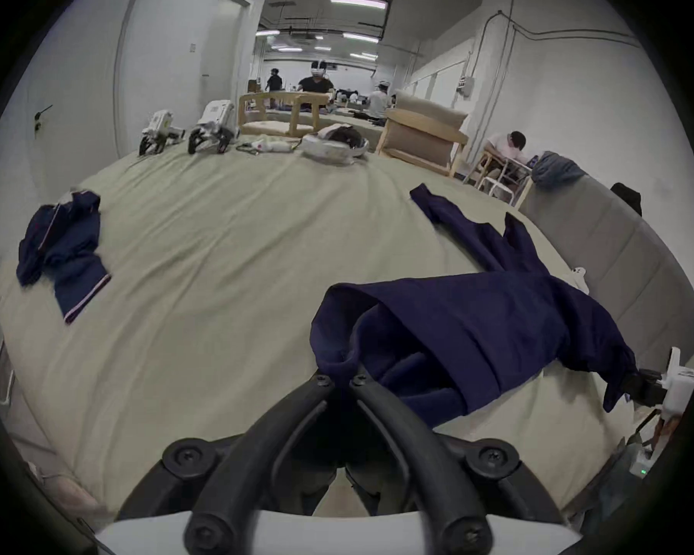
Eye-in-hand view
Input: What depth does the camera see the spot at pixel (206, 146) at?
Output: ~556 mm
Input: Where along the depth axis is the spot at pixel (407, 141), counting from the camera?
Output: ~1137 mm
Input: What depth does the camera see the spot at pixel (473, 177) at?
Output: ~2761 mm
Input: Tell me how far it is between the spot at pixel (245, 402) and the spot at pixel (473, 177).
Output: ~3681 mm
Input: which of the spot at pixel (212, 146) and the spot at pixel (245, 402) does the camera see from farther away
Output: the spot at pixel (212, 146)
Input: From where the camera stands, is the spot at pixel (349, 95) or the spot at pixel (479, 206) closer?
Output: the spot at pixel (479, 206)
